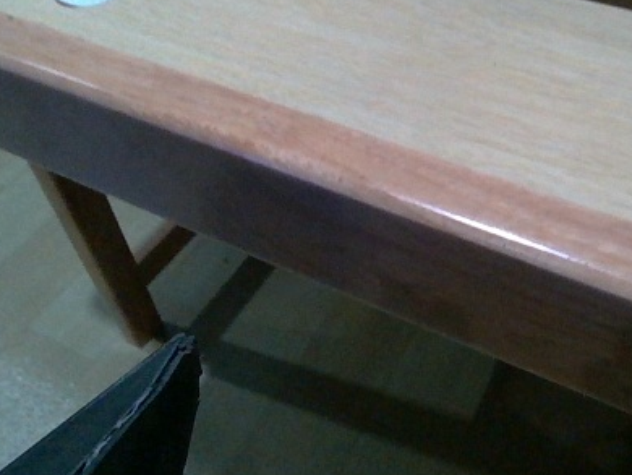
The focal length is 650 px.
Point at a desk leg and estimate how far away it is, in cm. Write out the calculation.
Pixel: (91, 227)
Opposite edges: (83, 261), (123, 239)
Span in the image = √((123 - 83)² + (261 - 239)²) = 46 px
True span ≈ 5.4 cm
Distance = focal length × true span / span in the image = 650 × 5.4 / 46 = 76.3 cm
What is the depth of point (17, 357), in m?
0.90
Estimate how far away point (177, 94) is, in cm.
16.7
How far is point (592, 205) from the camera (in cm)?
16.8
